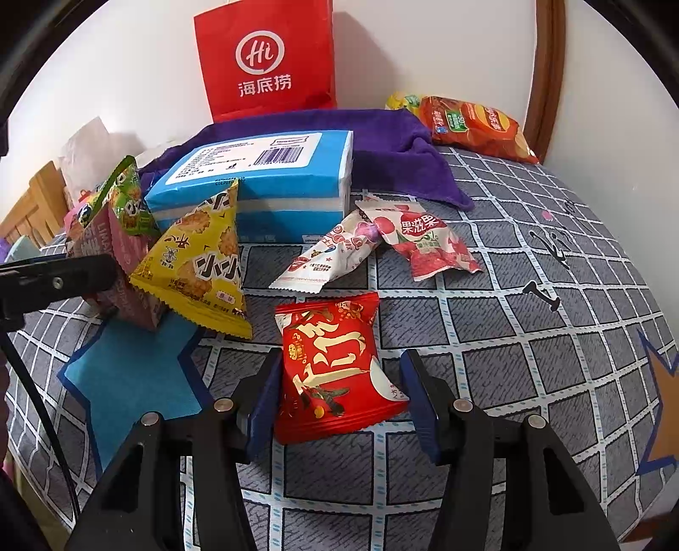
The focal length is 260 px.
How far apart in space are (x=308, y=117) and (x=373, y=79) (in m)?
0.205

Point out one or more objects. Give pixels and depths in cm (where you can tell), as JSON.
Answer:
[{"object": "red paper bag", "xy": [267, 59]}, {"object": "purple towel", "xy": [395, 144], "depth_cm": 29.7}, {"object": "white wrapped snack", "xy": [331, 254], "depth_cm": 13.7}, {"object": "orange chip bag", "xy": [475, 127], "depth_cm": 29.4}, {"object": "pink fruit-jelly packet", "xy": [425, 242], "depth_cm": 15.0}, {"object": "grey checked bedsheet", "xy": [531, 322], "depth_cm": 13.0}]

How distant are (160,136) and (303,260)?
653mm

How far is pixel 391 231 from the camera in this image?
154 mm

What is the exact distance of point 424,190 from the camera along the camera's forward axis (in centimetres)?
21.8

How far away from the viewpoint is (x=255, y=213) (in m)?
0.163

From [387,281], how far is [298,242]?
0.068 meters

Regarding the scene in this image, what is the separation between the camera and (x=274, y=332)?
5.32 inches

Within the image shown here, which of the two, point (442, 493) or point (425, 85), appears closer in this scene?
point (442, 493)

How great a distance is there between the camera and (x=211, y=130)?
34.2 cm

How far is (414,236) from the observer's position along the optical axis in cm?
15.2

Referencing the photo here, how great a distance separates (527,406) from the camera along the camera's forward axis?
9.7 cm

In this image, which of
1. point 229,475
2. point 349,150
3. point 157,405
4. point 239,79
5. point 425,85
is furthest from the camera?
point 425,85

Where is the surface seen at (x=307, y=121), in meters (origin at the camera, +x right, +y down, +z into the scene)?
(-0.059, -0.262, 0.346)

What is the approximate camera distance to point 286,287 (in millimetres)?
131

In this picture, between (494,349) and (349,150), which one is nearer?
(494,349)

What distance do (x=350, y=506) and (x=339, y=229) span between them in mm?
146

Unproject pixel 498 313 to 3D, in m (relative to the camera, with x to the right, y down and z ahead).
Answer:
(0.093, 0.015, 0.139)
